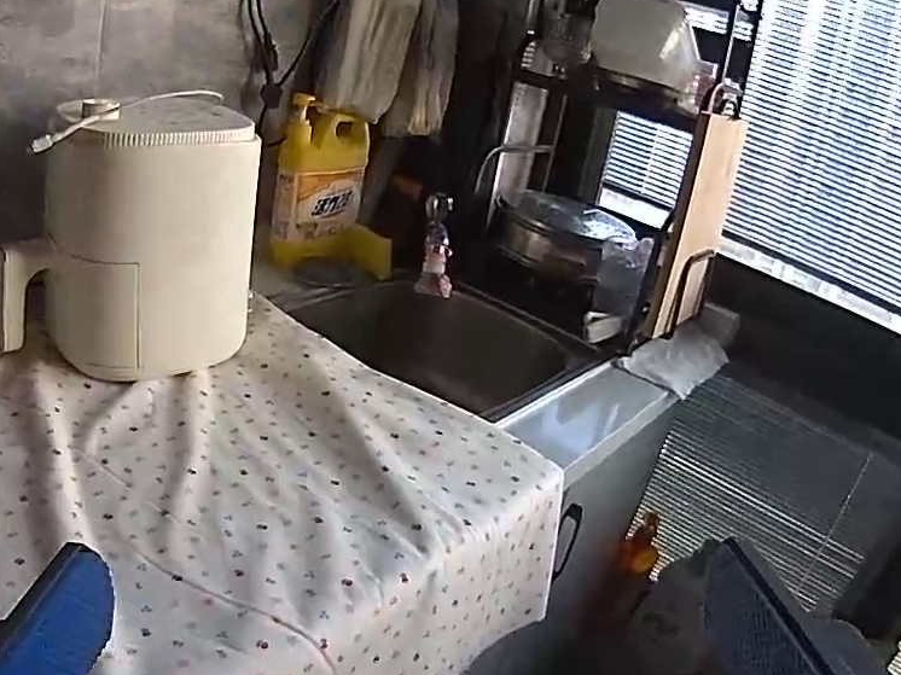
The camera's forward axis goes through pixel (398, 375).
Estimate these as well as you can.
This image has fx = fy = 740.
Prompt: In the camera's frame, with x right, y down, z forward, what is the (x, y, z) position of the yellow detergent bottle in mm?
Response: (-106, -272, 1017)

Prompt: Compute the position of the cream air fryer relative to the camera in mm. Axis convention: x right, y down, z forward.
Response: (-226, -140, 634)

